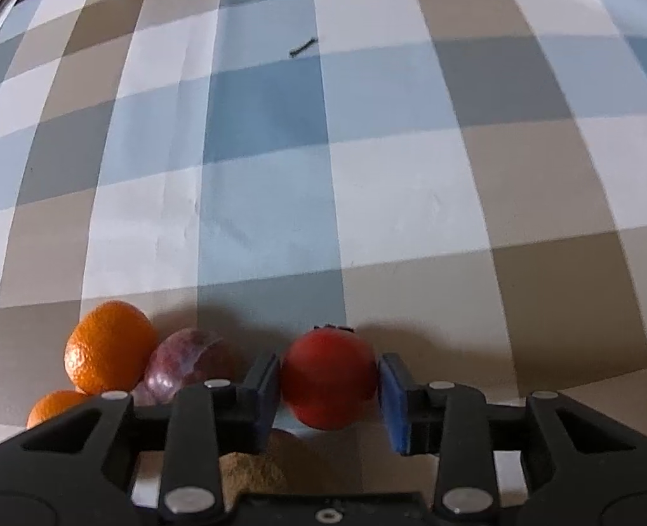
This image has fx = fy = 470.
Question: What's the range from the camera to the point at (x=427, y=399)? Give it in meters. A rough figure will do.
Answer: Approx. 0.10 meters.

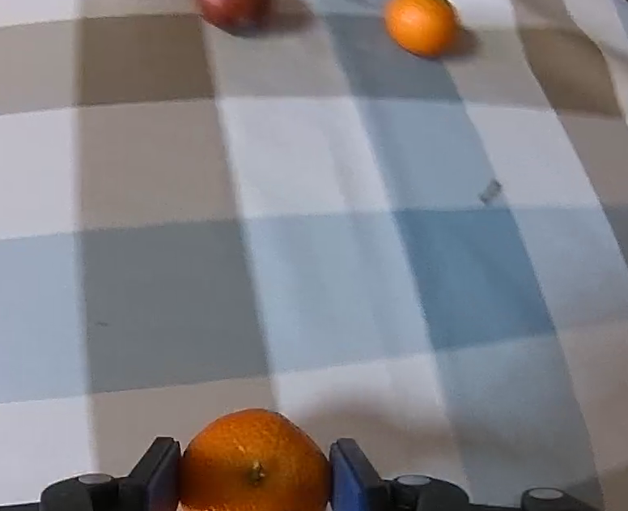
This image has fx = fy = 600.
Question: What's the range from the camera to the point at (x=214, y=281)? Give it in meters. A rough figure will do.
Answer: Approx. 0.22 meters.

